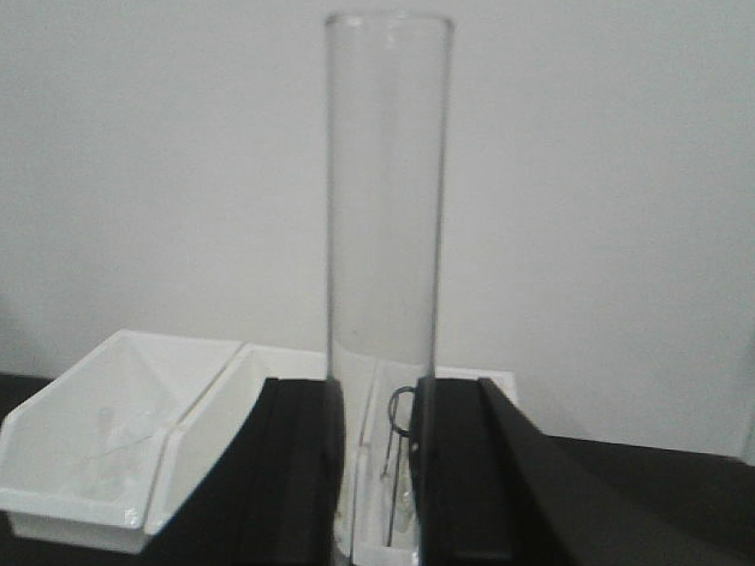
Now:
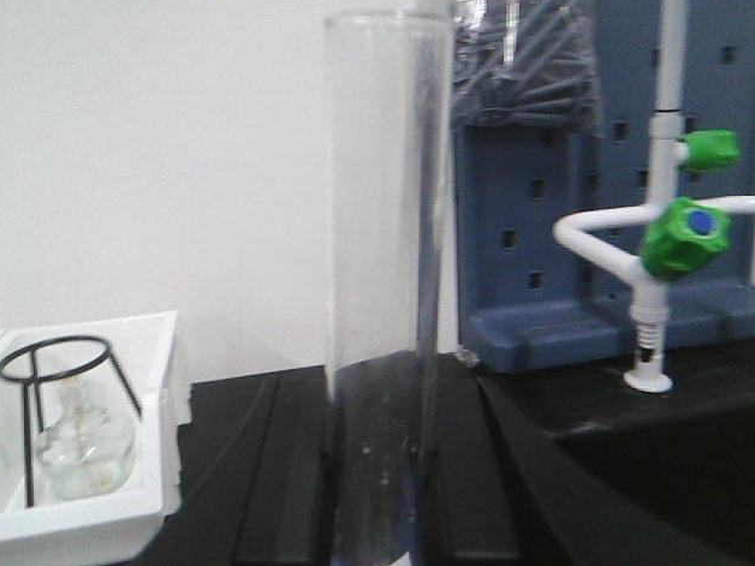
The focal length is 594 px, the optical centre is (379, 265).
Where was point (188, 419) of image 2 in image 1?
hidden
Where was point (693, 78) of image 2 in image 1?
out of view
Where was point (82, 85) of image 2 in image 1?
[462, 163]
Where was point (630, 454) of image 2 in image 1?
out of view
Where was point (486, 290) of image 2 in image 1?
out of view
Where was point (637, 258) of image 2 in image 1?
out of view
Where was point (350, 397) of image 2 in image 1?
moved
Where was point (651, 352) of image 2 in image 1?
out of view
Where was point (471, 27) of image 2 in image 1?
out of view
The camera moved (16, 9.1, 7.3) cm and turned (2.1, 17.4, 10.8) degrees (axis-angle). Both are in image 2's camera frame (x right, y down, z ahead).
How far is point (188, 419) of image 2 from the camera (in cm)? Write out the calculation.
Same point in image 1: hidden, so can't triangulate
Depth by eye ≈ 60.1 cm
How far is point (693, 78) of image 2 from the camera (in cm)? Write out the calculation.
Same point in image 1: out of view, so can't triangulate
Depth by eye ≈ 69.3 cm
